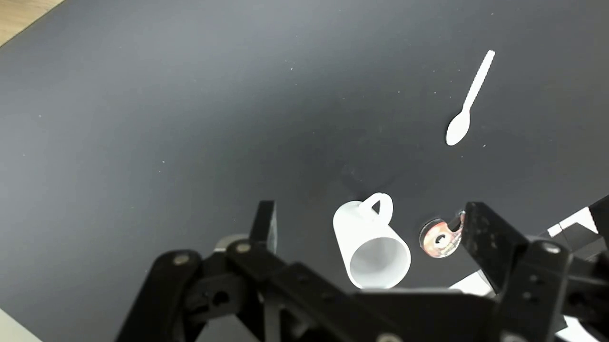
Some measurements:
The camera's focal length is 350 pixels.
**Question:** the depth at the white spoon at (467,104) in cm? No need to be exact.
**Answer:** 53

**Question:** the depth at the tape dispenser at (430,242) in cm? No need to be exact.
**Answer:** 59

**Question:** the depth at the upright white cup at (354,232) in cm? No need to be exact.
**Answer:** 47

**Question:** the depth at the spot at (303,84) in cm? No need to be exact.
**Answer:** 49

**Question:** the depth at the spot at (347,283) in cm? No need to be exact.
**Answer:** 62

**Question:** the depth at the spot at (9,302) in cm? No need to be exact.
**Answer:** 54

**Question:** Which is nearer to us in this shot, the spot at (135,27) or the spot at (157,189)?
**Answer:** spot at (135,27)

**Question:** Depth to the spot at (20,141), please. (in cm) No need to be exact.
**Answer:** 47

